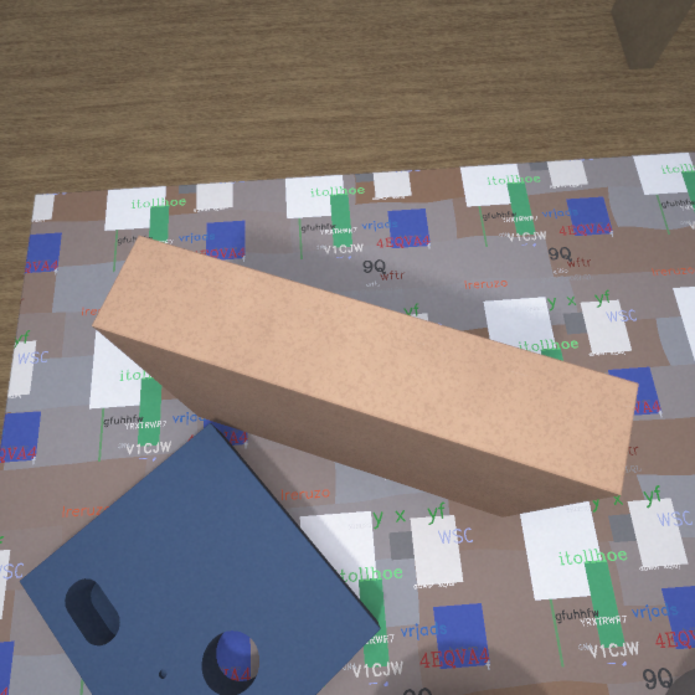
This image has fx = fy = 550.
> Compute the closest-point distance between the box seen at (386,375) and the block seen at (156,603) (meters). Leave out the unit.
0.006
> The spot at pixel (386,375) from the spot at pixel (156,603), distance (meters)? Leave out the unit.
0.237
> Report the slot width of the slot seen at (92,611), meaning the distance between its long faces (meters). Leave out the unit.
0.024
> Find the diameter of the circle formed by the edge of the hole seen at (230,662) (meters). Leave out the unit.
0.037
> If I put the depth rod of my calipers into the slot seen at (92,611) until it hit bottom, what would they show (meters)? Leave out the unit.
0.038
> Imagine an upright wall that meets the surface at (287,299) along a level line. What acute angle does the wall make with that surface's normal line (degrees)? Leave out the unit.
0
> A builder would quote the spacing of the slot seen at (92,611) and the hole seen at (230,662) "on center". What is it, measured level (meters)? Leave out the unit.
0.097
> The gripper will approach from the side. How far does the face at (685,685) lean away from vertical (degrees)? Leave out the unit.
0
